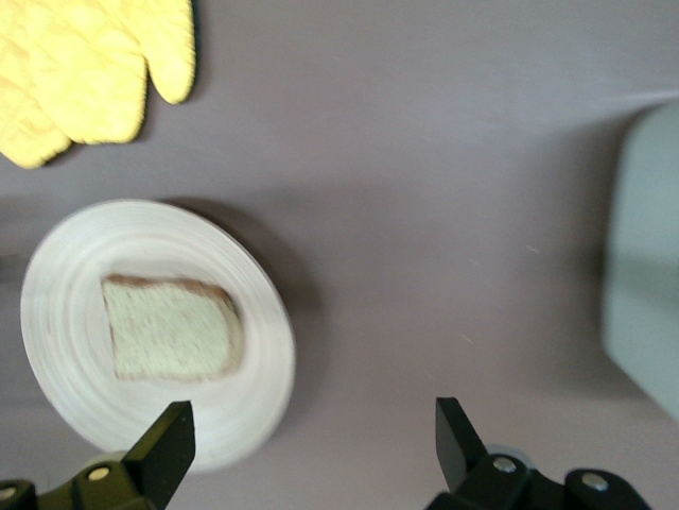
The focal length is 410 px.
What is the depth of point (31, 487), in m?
0.101
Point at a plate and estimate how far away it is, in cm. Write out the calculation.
Pixel: (138, 238)
Endpoints: (21, 301), (294, 363)
Size in pixels = √((294 − 21)² + (363 − 301)²) = 280 px
Actual size ≈ 30.0 cm
Depth = focal length × actual size ÷ size in pixels = 410 × 30.0 ÷ 280 = 43.9 cm
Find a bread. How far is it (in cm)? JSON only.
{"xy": [175, 328], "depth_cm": 43.4}
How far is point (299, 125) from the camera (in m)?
0.385
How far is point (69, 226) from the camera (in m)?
0.401
